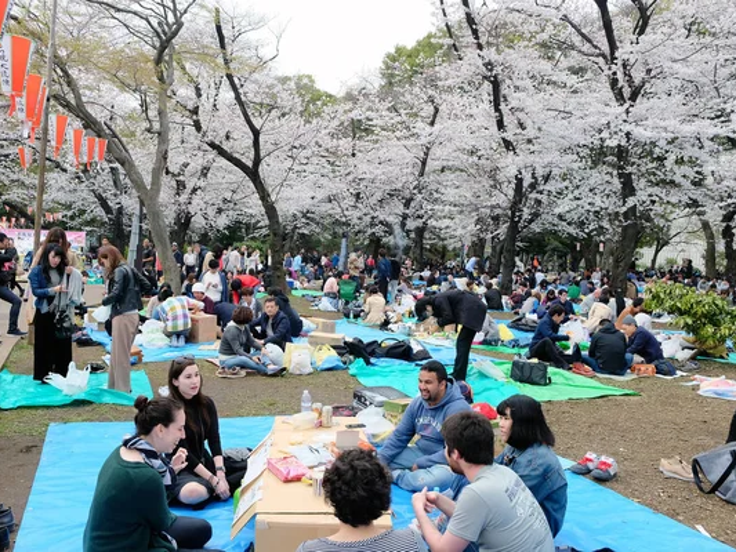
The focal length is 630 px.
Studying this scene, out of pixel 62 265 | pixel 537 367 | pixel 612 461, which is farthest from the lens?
pixel 537 367

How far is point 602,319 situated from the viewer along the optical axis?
10089 mm

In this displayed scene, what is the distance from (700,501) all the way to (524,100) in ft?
46.6

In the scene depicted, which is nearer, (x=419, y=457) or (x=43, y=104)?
(x=419, y=457)

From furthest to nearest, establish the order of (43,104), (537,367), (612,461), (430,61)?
(430,61) → (43,104) → (537,367) → (612,461)

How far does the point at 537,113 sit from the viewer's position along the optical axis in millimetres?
17200

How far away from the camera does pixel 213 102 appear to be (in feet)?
64.0

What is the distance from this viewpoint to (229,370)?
25.8 feet

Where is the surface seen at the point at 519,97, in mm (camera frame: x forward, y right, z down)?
(17014, 4057, -4782)

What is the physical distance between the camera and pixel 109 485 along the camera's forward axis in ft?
7.90

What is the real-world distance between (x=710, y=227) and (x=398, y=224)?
11.6m

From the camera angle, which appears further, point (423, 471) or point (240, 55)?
point (240, 55)

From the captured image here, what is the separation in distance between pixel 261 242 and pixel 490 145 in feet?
47.5

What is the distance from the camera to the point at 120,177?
25333 millimetres

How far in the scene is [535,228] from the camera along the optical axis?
25867 mm

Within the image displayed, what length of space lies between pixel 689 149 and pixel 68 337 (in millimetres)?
15586

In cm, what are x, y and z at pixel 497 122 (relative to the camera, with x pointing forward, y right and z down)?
(1868, 381, -452)

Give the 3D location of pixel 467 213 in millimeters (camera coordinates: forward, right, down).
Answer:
(24025, 3756, -2377)

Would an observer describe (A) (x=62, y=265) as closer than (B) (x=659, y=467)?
No

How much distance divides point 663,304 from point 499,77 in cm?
973

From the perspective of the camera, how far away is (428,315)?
11.9m

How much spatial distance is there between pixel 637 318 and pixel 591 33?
1074 centimetres

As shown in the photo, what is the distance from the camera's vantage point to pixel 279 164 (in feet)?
80.5
